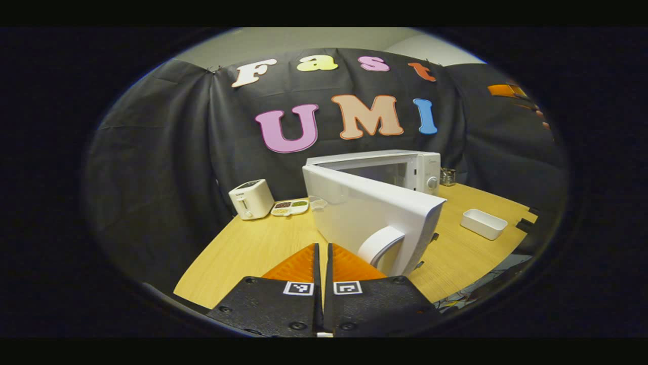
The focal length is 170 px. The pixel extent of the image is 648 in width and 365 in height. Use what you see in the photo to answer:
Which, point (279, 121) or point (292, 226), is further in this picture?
point (279, 121)

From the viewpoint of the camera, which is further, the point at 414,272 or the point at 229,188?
the point at 229,188

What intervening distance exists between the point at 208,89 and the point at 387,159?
101.1 cm

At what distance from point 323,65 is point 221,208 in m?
1.063

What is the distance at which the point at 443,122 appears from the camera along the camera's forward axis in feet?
2.468

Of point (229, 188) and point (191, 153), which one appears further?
point (229, 188)

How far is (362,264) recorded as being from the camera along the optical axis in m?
0.105

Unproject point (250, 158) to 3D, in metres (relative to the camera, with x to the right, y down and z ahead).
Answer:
(-0.375, -0.162, 0.752)

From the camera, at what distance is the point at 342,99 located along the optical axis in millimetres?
696

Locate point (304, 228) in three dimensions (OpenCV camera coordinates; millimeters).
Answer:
(-67, 160, 520)

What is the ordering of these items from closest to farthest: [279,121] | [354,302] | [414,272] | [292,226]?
[354,302] < [414,272] < [292,226] < [279,121]

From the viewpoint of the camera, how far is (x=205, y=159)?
0.669 meters

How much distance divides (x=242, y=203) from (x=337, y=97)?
708 mm

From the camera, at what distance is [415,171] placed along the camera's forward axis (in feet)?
1.448

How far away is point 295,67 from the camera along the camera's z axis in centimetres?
61.3

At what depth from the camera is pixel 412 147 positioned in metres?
0.810

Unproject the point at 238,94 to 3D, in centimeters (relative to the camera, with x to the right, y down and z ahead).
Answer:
(-45.0, -54.4, 62.5)

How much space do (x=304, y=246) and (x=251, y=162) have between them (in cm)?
56.8

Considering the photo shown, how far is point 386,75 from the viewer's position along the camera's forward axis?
2.139 ft

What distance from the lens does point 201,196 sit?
25.52 inches

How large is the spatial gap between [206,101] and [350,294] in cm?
103.9

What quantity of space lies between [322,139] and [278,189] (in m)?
0.366

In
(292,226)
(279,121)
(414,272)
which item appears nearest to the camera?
(414,272)
